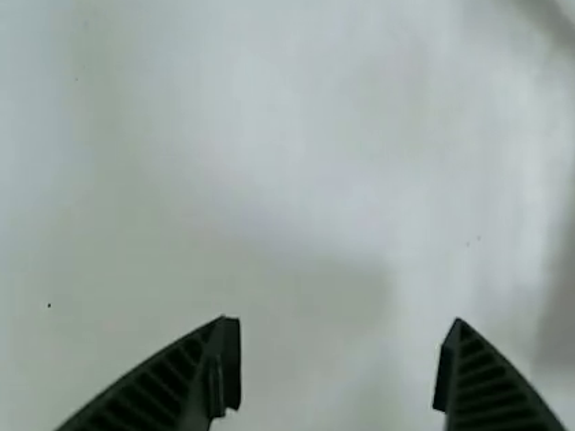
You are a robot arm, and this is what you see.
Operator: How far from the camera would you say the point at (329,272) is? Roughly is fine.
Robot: approximately 0.16 metres
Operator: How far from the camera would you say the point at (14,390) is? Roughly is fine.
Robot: approximately 0.20 metres
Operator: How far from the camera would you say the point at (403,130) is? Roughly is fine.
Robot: approximately 0.15 metres
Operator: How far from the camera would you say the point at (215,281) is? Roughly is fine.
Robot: approximately 0.17 metres
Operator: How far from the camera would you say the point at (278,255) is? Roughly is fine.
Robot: approximately 0.16 metres
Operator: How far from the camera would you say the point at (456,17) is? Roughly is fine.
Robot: approximately 0.14 metres
